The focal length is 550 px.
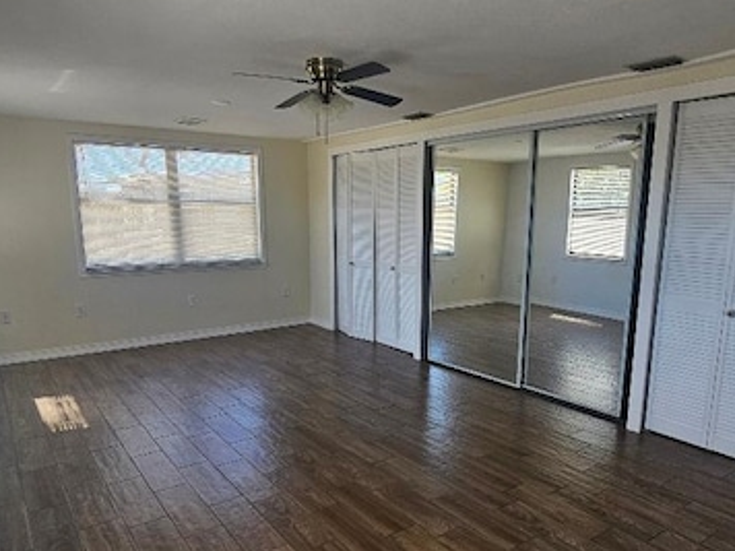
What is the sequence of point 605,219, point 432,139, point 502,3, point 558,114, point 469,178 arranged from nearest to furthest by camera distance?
1. point 502,3
2. point 558,114
3. point 432,139
4. point 605,219
5. point 469,178

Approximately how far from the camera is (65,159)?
5609 mm

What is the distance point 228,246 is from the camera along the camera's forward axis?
21.8 feet

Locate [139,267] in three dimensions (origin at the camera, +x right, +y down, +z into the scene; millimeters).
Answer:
(-2442, -62, 6048)

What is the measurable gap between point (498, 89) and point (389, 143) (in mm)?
1783

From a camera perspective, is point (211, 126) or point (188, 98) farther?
point (211, 126)

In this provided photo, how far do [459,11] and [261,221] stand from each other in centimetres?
458

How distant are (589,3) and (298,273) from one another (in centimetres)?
522

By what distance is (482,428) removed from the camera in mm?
3740

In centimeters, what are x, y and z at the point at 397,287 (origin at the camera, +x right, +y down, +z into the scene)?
(33, 15, 587)

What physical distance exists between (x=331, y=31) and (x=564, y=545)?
8.88 feet

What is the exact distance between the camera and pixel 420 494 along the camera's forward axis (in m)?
2.84

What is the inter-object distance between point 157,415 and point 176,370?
47.7 inches

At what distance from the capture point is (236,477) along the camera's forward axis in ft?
9.99

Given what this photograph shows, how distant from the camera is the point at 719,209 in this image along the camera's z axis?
3233 millimetres

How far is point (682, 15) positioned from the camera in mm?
2576

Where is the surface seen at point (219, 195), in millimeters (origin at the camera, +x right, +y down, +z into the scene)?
(-1695, -901, 6548)

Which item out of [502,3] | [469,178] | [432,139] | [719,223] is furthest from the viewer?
[469,178]

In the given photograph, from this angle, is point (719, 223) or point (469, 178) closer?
point (719, 223)

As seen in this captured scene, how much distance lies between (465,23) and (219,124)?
11.9 feet

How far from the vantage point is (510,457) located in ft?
10.7

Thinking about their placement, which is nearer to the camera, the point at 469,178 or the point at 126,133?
the point at 126,133

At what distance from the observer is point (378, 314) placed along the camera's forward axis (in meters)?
6.21
